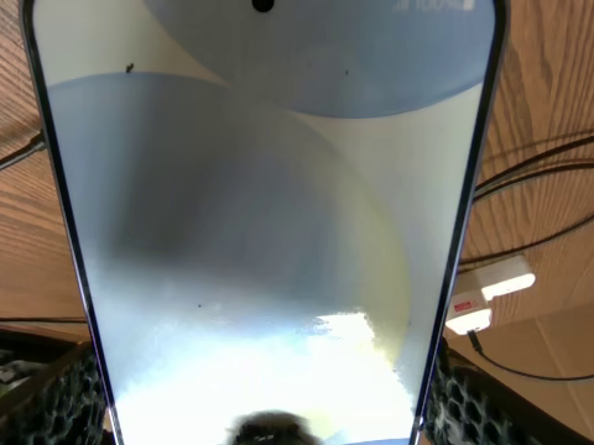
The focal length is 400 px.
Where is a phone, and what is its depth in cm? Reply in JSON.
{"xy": [264, 122], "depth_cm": 6.4}
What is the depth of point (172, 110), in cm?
6.4
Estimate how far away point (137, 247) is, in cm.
7.3
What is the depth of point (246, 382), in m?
0.086
